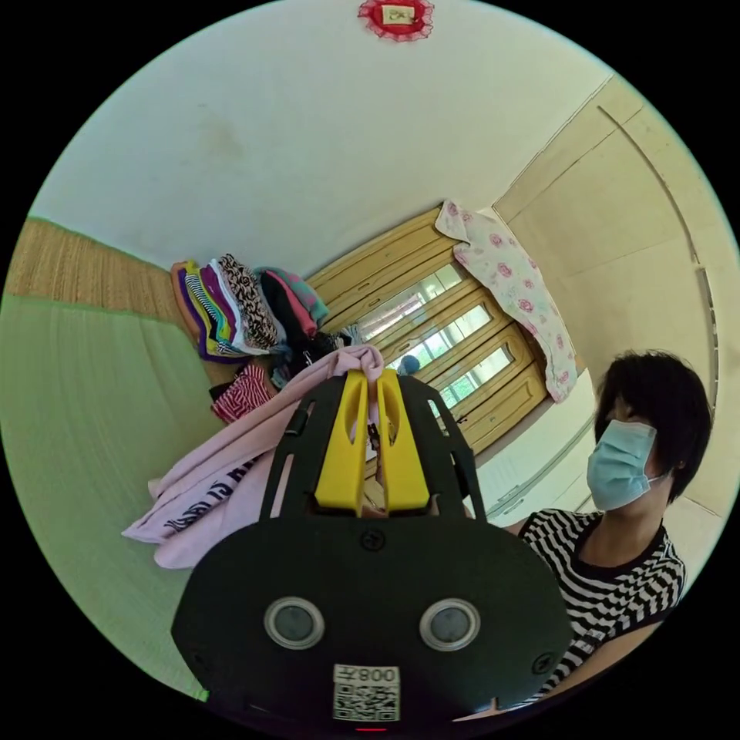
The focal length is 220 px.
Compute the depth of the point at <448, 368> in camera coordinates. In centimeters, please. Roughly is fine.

167

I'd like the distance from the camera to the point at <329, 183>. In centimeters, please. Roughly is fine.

83

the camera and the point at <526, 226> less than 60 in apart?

no

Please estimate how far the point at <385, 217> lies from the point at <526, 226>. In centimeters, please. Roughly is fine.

197

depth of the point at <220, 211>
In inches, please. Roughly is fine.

24

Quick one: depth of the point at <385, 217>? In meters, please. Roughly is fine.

1.39

